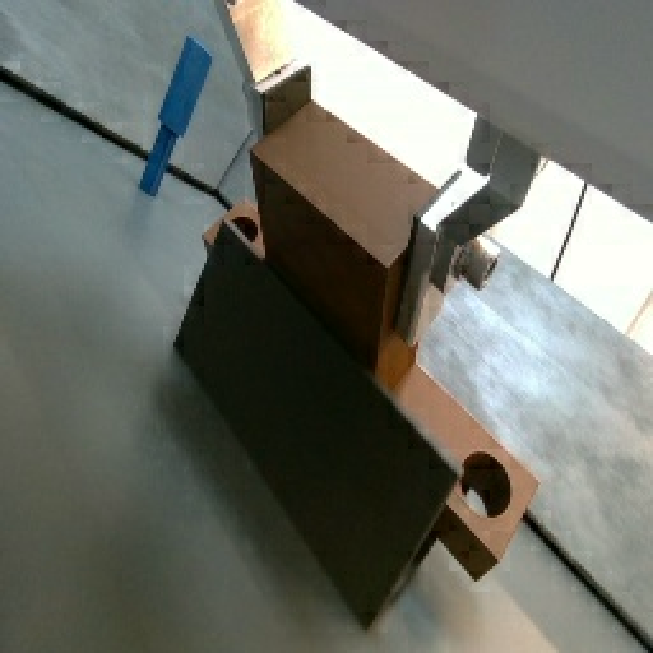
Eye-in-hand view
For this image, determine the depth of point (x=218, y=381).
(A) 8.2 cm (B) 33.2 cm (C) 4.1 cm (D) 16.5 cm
(D)
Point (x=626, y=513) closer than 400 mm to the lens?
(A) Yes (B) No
(A)
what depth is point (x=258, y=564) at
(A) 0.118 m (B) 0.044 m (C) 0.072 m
(A)
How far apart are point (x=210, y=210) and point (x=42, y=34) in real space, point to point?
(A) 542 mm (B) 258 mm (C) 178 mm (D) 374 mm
(C)
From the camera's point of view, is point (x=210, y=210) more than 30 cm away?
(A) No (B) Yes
(B)
